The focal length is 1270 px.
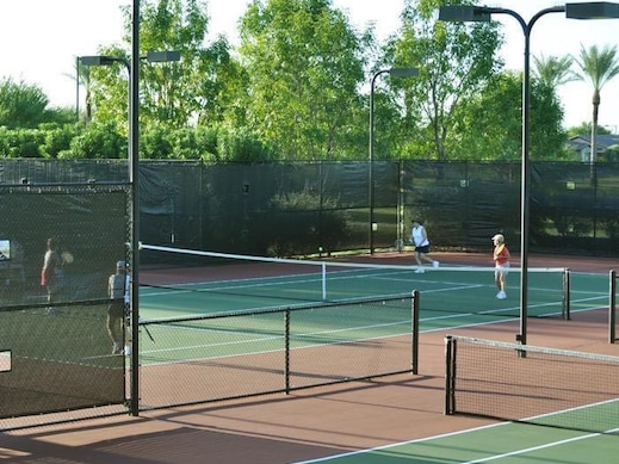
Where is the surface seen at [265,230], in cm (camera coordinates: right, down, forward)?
(-126, -3, 3629)

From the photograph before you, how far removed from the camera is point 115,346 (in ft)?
44.8

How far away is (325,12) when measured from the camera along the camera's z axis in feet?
156

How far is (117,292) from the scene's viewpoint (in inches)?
556

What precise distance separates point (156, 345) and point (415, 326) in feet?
15.4

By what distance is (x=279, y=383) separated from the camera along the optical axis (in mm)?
16270

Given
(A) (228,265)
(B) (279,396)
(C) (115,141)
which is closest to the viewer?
(B) (279,396)

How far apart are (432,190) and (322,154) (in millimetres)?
10062

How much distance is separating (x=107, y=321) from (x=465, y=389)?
4986mm

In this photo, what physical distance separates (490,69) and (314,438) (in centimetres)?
3666

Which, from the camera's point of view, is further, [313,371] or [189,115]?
[189,115]

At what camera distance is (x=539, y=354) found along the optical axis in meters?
19.0

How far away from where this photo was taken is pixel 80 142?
43.9m

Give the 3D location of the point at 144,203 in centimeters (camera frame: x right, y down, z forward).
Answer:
(-439, -76, 3379)

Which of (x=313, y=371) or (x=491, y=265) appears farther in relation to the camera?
(x=491, y=265)

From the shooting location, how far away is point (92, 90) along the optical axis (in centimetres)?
5051

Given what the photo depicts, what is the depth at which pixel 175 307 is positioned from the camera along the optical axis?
81.6ft

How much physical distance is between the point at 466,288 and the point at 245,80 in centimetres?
2334

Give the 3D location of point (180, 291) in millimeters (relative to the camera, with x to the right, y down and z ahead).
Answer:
(-2826, 1308, 27817)

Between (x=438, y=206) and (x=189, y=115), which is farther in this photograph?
(x=189, y=115)

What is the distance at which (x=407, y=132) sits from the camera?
50076 mm

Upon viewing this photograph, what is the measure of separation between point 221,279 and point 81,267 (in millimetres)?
17339

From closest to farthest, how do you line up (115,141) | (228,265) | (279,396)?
(279,396), (228,265), (115,141)
